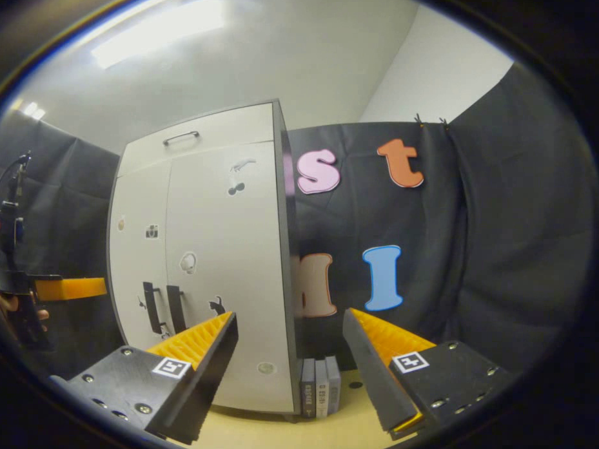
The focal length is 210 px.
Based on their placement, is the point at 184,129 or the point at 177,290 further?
the point at 184,129

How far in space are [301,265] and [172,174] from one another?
63.0cm

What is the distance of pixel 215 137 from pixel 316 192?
0.537 m

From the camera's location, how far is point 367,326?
11.4 cm

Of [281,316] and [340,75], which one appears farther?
[340,75]

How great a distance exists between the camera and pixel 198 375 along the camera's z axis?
0.059m

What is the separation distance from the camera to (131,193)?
447mm

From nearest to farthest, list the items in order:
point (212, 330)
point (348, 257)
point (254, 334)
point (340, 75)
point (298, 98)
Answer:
point (212, 330) < point (254, 334) < point (348, 257) < point (340, 75) < point (298, 98)

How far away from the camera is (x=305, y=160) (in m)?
0.939

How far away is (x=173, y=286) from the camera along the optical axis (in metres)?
0.393

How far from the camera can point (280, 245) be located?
401 millimetres

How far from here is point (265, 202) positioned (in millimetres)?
417

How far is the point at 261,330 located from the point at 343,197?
27.01 inches

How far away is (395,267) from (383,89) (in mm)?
2007

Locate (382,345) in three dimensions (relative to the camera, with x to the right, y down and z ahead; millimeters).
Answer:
(48, 76, 90)

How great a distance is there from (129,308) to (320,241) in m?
0.760

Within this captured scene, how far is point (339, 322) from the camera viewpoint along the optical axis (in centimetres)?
77.5

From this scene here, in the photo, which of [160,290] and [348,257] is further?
[348,257]

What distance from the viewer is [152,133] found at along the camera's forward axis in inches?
19.26

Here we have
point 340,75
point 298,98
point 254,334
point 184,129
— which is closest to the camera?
point 254,334

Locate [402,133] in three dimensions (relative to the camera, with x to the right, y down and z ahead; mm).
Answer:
(535, -534, 876)

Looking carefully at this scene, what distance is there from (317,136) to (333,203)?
0.415m

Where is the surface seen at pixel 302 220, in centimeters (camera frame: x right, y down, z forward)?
(1.4, -1.9, 88.8)
